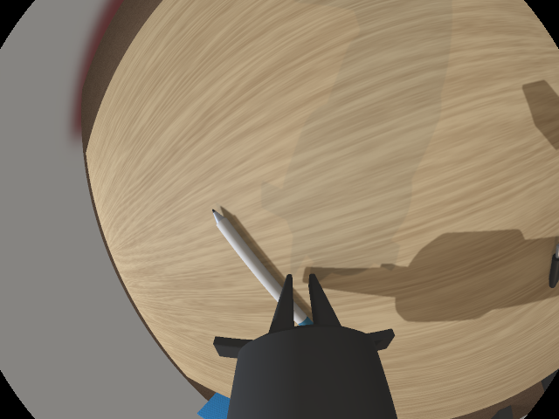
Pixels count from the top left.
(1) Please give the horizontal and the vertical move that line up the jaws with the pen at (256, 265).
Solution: Left 1.3 inches, up 0.2 inches.
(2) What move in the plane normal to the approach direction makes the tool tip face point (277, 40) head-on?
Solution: Left 0.7 inches, up 6.8 inches.
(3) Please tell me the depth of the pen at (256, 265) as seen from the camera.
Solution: 5.9 inches.
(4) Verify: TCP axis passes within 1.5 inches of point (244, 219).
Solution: No.
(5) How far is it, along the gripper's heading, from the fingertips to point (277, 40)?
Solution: 1.3 inches.
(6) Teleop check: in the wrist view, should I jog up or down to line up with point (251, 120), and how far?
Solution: Up 4.4 inches.
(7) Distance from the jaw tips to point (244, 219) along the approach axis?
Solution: 1.2 inches.
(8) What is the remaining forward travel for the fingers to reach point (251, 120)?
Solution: 1.4 inches.
